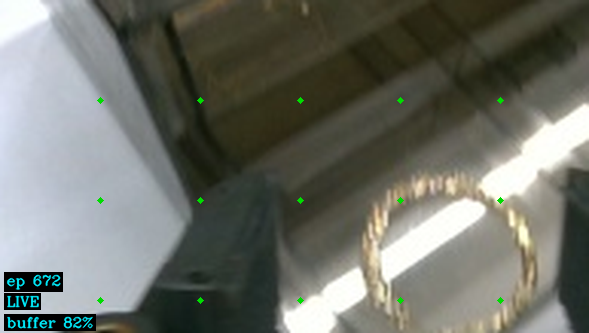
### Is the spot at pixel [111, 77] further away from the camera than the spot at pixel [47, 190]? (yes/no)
No.

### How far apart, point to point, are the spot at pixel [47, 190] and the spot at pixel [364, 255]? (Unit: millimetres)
106 mm.

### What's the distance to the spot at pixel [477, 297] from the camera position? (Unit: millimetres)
192 mm.

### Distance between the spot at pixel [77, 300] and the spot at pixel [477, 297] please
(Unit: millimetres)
119 mm.

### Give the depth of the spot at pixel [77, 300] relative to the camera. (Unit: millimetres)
202 mm.

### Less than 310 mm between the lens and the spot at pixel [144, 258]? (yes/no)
Yes.

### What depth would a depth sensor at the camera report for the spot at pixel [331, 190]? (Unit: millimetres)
215 mm.

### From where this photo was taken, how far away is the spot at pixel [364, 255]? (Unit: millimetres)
203 mm.

